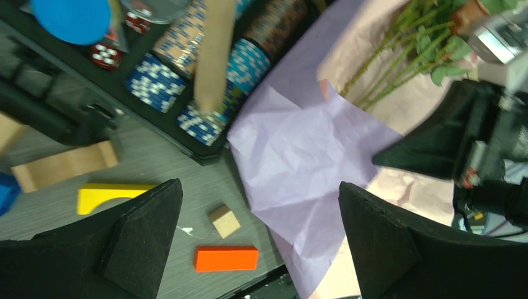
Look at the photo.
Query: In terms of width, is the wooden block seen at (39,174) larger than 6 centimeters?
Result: no
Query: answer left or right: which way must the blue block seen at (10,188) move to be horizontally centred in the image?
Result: right
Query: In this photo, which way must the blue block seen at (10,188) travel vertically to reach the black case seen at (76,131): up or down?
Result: up
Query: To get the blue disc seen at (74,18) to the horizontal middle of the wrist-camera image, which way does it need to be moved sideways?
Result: right
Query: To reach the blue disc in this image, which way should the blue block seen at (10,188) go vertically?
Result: up
